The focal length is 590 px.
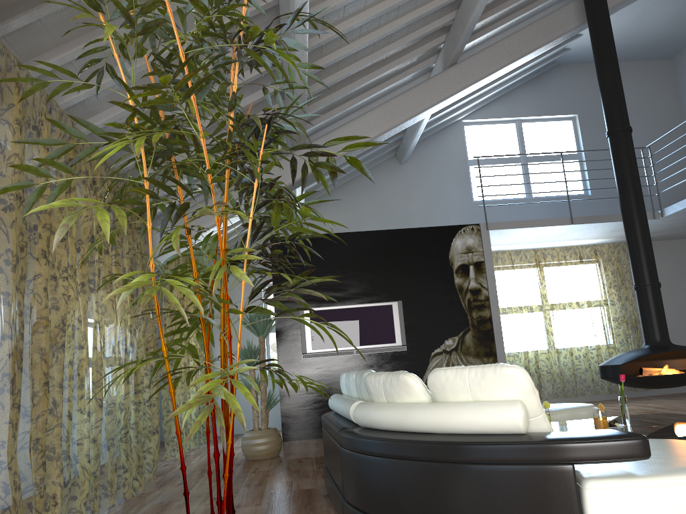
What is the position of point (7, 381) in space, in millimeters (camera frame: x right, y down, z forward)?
(-3429, 1275, 6064)

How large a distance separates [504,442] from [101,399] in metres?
8.72

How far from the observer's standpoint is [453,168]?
32.7ft

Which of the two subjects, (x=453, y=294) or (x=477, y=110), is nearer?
(x=453, y=294)

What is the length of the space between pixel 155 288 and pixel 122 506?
10.2ft

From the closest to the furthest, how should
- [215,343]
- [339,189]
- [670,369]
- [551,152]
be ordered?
[670,369] < [551,152] < [215,343] < [339,189]

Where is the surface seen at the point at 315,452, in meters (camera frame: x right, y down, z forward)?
(-0.29, 2.02, 6.11)

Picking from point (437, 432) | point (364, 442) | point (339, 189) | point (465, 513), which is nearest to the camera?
point (465, 513)

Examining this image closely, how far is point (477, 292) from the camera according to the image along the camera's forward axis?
7.87 meters

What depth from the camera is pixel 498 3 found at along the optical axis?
656cm

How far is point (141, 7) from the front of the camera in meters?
1.77

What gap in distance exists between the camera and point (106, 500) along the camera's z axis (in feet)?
21.1

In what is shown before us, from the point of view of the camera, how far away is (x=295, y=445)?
6.89 m

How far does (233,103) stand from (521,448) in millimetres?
1602

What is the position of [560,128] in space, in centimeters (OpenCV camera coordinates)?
(380, -226, 1040)

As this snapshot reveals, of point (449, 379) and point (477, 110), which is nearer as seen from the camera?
point (449, 379)

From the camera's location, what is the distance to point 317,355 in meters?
7.54

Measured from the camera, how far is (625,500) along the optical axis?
197 centimetres

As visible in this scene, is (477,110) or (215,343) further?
(477,110)

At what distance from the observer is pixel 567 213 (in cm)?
996

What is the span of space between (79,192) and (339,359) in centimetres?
387

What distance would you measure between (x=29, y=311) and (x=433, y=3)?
5.47 meters

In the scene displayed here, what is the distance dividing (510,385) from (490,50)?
5421mm
